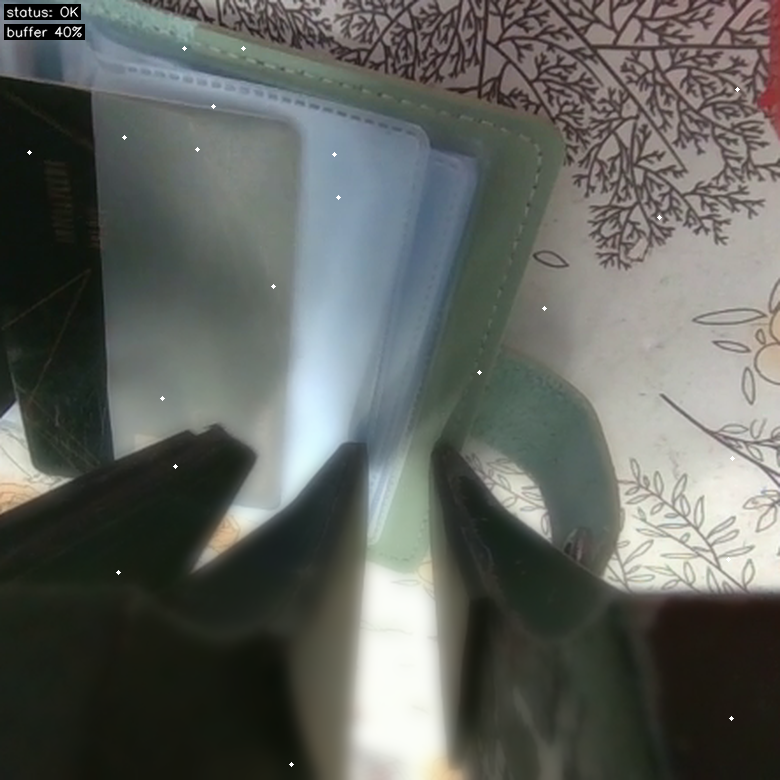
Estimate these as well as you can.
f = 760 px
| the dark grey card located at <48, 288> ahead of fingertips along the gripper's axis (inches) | 0.7 |
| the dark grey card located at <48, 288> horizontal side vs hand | left |
